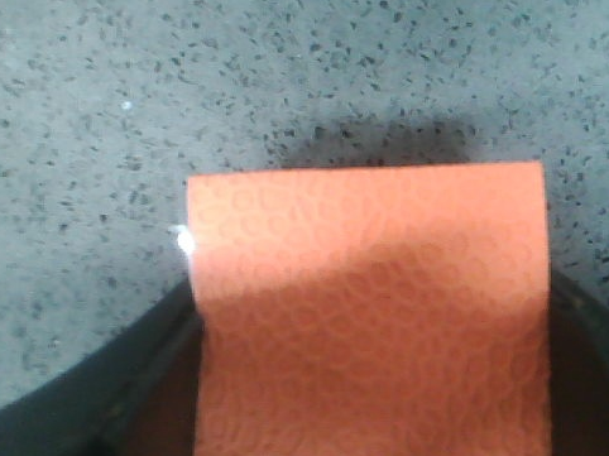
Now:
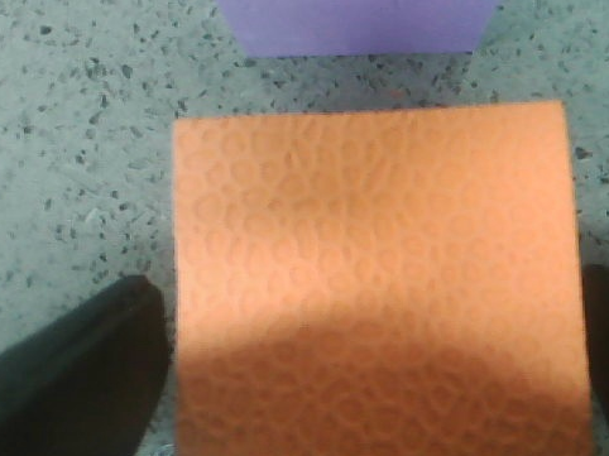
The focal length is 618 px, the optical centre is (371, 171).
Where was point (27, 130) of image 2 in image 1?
out of view
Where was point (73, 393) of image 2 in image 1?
on the gripper
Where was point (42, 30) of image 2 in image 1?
out of view
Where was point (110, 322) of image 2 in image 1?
on the gripper
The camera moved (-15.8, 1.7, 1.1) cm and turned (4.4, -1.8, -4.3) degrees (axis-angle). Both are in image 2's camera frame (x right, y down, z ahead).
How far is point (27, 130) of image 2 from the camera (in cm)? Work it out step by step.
Match in image 1: out of view, so can't triangulate
Estimated depth ≈ 15.6 cm
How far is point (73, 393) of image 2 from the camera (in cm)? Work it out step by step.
Match in image 1: it moves with the camera, so can't triangulate
Estimated depth ≈ 7.7 cm
